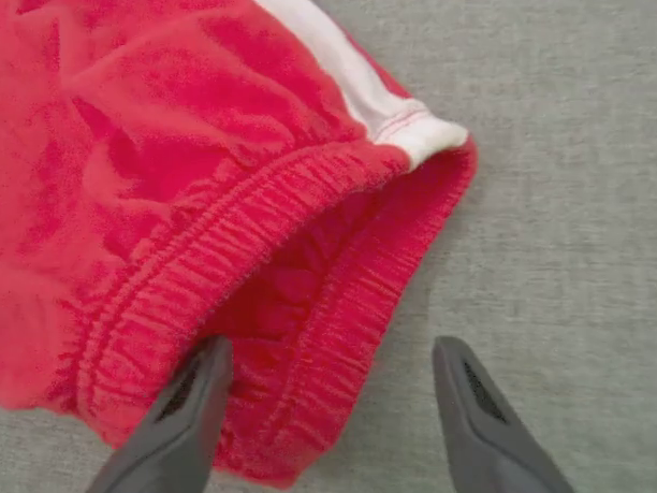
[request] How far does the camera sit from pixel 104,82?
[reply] 13.4 cm
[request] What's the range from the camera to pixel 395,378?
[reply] 12.6 cm
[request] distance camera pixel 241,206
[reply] 10.6 cm
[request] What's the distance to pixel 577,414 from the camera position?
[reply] 11.5 cm
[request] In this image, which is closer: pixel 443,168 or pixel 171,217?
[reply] Pixel 171,217
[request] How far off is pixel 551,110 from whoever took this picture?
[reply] 15.1 cm
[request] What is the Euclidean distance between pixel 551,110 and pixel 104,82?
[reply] 12.0 cm
